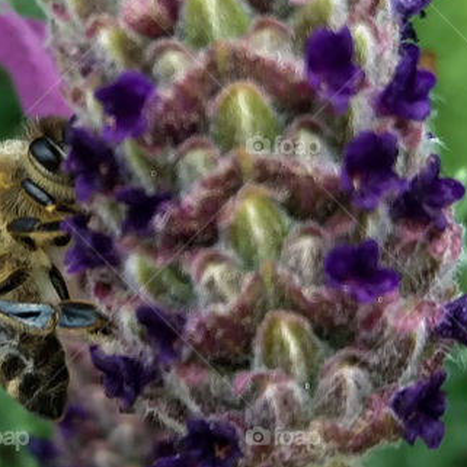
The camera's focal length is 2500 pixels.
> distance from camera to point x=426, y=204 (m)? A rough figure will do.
That's 0.10 m.
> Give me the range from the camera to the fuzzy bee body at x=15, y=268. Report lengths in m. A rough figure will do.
Looks like 0.12 m.
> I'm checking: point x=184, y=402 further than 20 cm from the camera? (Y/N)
N
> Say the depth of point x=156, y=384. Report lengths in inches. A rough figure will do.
Point x=156, y=384 sits about 4 in away.
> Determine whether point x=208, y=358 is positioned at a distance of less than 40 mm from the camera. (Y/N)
N
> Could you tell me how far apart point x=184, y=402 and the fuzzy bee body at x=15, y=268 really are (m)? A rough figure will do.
My estimate is 0.02 m.
